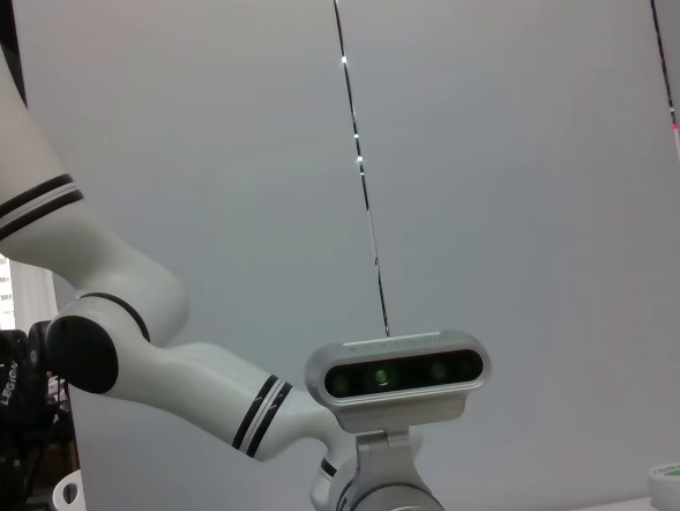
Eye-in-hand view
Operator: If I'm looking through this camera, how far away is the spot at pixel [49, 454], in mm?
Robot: 4382 mm
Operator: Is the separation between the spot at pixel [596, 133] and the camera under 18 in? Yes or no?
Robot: no
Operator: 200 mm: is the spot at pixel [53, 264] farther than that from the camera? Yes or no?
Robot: yes
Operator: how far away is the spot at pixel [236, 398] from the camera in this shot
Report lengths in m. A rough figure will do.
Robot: 0.52 m
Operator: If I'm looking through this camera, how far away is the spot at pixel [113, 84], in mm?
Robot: 876 mm
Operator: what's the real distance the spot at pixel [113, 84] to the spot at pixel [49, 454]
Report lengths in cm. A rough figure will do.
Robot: 410 cm
